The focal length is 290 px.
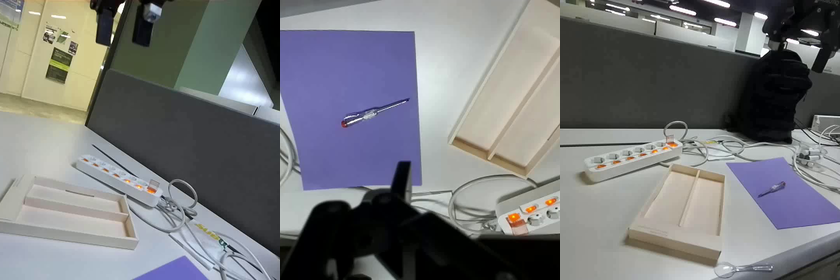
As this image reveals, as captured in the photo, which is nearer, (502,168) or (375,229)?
(375,229)

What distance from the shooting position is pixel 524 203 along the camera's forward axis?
58.6 centimetres

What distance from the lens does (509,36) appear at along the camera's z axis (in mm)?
444

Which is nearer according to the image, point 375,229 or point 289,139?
point 375,229

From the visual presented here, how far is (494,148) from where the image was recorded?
0.549 metres

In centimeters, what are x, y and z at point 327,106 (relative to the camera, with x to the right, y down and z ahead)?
(-17.5, -6.4, 55.8)

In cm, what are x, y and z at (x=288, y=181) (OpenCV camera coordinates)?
(-29.6, 9.4, 66.3)

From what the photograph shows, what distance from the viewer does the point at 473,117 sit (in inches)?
21.12

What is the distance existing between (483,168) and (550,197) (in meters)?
0.146

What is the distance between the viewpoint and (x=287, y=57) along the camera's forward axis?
516mm

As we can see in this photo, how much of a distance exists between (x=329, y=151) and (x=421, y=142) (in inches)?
7.70

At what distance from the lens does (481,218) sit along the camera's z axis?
26.35 inches

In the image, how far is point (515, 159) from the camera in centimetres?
57.2

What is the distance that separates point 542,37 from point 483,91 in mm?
126

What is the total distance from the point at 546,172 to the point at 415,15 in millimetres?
404

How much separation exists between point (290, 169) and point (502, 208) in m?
0.465

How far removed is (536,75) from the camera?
0.484m

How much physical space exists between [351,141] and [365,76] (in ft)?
0.470

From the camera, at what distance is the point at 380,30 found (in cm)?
47.7

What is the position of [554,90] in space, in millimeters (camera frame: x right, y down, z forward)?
(238, -88, 491)

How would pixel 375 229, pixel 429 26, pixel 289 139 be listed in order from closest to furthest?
pixel 375 229, pixel 429 26, pixel 289 139

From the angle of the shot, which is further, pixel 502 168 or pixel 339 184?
pixel 339 184

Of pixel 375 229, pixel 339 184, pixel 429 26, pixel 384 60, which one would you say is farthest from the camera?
pixel 339 184
